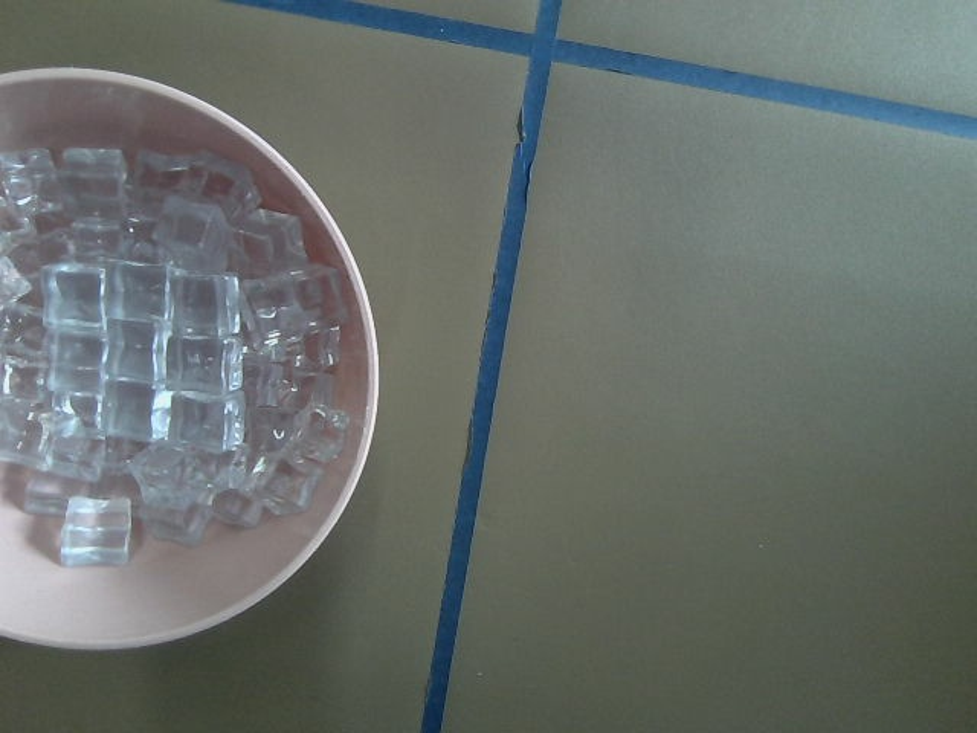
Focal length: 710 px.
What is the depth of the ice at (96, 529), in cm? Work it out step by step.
Real span ≈ 2.7 cm
Endpoints: (96, 498), (96, 564)
Apparent span = 564 - 498 = 66 px
Distance = focal length * real span / apparent span = 710 * 2.7 / 66 = 29.0 cm
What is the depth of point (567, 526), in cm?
35.4
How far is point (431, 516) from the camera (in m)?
0.350
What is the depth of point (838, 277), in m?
0.347
